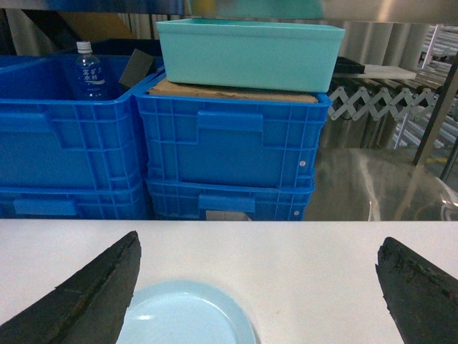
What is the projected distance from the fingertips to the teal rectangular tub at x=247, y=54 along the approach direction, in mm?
444
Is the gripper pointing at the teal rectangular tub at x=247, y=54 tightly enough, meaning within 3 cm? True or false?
True
